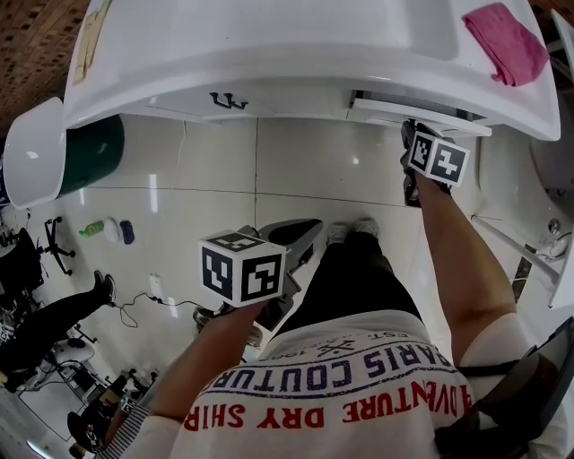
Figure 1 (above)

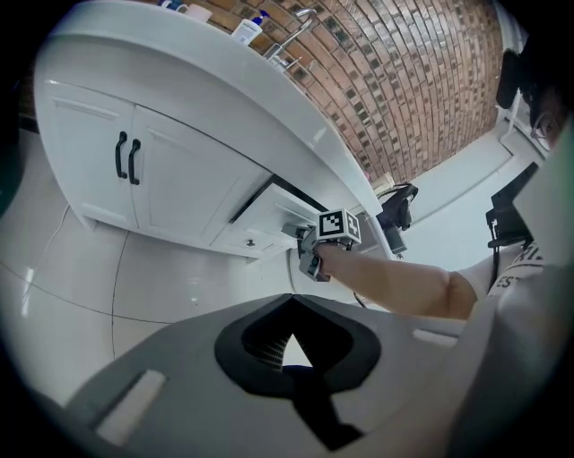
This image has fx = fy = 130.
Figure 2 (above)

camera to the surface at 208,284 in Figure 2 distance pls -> 0.611 m
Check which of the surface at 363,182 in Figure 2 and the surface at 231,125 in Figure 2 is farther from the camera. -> The surface at 363,182 in Figure 2
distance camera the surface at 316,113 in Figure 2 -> 0.166 m
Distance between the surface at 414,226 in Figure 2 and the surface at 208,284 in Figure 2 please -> 1.623 m
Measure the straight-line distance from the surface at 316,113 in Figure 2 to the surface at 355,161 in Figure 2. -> 0.140 m
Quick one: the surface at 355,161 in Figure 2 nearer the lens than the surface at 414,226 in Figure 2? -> Yes
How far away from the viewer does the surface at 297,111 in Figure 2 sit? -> 0.162 m
